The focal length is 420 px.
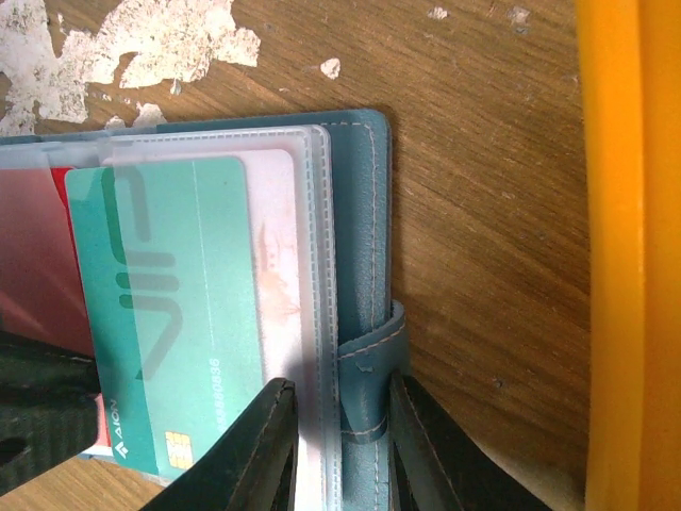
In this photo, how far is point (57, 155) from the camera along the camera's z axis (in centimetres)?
10.7

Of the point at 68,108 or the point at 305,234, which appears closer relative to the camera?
the point at 305,234

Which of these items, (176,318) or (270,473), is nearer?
(270,473)

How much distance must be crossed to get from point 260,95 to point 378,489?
9.9 centimetres

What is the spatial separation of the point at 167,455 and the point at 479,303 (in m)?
0.091

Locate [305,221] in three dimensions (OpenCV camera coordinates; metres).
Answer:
(-0.007, -0.007, 0.086)

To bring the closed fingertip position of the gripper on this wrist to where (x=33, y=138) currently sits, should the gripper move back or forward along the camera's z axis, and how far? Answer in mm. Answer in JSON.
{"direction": "forward", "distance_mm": 27}

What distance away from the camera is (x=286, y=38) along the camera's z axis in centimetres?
9.4

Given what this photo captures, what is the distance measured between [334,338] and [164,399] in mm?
52

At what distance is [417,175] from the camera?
0.090m

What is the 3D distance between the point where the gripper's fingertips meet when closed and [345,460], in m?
0.016

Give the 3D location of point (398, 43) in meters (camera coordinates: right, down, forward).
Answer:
(0.012, -0.045, 0.087)

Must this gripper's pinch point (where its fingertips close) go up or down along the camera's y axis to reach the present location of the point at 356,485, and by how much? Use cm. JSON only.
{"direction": "down", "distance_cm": 2.2}

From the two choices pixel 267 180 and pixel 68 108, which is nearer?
pixel 267 180

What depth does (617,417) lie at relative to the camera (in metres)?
0.056

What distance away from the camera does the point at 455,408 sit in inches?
3.84

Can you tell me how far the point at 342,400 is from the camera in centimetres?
9.2

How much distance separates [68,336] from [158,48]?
0.275 ft

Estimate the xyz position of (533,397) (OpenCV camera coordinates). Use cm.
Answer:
(4.2, 3.1, 9.2)

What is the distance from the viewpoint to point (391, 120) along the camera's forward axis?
9.0 cm

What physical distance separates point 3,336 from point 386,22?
0.409 ft

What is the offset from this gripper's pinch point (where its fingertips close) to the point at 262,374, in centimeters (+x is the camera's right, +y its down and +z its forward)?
(-1.9, -0.6, 0.1)

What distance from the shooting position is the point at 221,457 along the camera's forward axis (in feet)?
0.198

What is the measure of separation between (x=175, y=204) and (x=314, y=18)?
5.2cm

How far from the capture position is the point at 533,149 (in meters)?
0.083
